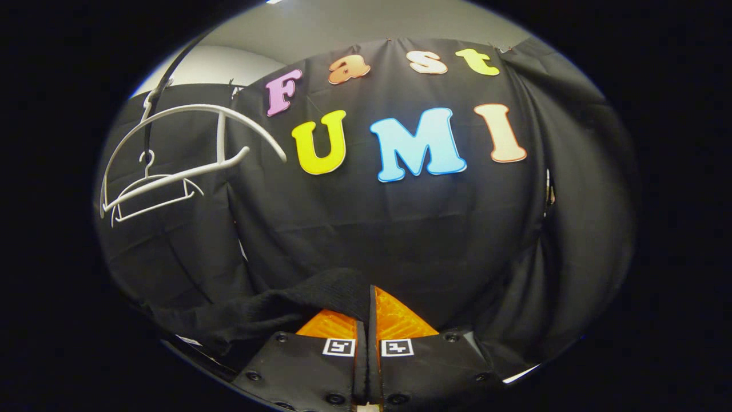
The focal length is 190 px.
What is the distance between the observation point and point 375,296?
0.394ft

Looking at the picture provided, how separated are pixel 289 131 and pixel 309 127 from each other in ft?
0.40

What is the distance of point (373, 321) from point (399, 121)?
0.73 m

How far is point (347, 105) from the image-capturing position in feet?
2.26

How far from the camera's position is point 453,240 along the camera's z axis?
611 mm

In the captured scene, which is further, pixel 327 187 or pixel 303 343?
pixel 327 187

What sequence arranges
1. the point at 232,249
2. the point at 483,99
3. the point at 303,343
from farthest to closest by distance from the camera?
the point at 232,249 → the point at 483,99 → the point at 303,343

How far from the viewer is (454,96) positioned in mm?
544

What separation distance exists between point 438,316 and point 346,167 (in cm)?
86.0

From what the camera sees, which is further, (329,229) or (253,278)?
(253,278)

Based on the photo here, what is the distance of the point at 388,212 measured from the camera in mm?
677

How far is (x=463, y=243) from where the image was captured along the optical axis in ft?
1.97

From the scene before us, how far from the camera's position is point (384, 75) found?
616 millimetres

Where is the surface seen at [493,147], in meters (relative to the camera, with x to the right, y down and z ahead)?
(0.475, -0.265, 0.528)

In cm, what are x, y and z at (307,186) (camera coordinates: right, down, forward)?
(-26.6, -11.7, 77.4)

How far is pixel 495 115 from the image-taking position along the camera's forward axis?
495 millimetres

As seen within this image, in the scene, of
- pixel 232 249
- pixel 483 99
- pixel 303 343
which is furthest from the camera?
pixel 232 249

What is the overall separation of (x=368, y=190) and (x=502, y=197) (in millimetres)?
523

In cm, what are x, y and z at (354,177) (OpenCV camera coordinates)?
(-5.2, -14.5, 70.8)

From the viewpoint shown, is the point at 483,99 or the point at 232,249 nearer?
the point at 483,99

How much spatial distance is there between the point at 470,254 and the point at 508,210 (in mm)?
238

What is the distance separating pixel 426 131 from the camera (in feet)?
1.98

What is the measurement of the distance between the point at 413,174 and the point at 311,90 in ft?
2.41
